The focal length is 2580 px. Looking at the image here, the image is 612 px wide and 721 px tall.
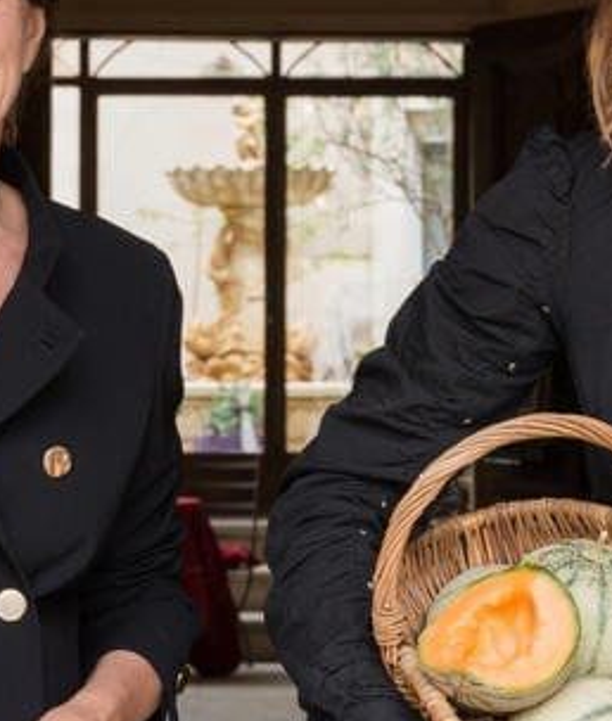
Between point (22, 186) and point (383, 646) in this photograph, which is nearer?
point (383, 646)

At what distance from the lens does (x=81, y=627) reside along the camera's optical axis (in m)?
2.34

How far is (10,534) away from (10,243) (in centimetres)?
30

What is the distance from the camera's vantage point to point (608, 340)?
6.67 feet

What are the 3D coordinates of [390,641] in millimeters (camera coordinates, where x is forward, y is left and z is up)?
(1882, -61, -204)

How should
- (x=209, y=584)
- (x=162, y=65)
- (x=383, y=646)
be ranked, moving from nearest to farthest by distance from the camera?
1. (x=383, y=646)
2. (x=209, y=584)
3. (x=162, y=65)

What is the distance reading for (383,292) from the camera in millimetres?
13633

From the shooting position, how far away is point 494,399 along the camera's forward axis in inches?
83.0

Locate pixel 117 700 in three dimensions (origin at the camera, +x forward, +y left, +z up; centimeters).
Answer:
(220, 16, -29)

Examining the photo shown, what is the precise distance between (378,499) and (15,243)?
45 centimetres

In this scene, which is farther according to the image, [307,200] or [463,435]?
[307,200]

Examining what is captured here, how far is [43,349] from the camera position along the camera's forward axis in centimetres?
219

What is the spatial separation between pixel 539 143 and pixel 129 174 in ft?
38.1

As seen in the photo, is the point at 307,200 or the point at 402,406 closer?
the point at 402,406

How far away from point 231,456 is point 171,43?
2425 millimetres

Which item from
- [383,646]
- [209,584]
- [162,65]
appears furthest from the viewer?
[162,65]

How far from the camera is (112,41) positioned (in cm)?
1347

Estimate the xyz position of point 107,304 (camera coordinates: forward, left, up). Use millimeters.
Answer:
(2315, 177, 50)

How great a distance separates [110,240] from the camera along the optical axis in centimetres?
236

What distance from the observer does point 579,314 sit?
2061mm

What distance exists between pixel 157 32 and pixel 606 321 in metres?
10.3

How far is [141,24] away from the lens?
12094 mm

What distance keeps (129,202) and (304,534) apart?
38.5ft
